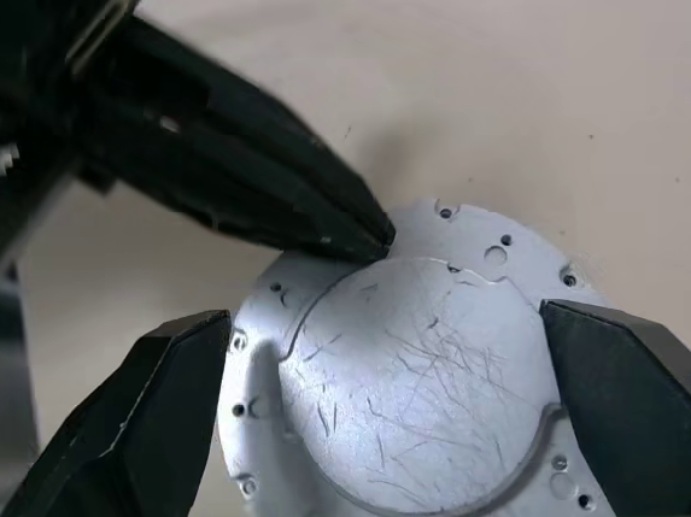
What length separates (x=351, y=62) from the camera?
16.2 centimetres

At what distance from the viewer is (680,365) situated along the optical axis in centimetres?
6.9

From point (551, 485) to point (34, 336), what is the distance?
155mm

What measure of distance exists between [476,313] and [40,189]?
0.097 meters

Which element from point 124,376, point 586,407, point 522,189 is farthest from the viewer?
point 522,189

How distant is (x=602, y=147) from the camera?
14.4 centimetres

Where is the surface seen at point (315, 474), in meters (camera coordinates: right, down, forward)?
(-0.006, 0.044, 0.095)

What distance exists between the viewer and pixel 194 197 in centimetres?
9.5

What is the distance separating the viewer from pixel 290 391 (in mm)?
100

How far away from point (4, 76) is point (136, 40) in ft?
0.077

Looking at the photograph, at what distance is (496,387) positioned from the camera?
0.097m

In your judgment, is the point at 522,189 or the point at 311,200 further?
the point at 522,189

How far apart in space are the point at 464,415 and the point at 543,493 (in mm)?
20

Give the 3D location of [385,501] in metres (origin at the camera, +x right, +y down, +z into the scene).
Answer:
(0.008, 0.048, 0.092)

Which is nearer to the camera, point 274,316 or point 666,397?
point 666,397

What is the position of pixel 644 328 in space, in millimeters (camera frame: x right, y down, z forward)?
(48, 11, 77)

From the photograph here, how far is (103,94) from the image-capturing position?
0.286 ft

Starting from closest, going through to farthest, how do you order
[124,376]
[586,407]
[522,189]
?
[124,376]
[586,407]
[522,189]

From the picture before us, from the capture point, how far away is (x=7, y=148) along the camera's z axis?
93 mm

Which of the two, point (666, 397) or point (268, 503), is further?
point (268, 503)

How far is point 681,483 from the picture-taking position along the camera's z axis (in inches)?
2.50

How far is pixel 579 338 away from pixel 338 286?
0.161ft

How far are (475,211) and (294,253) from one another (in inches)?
1.69
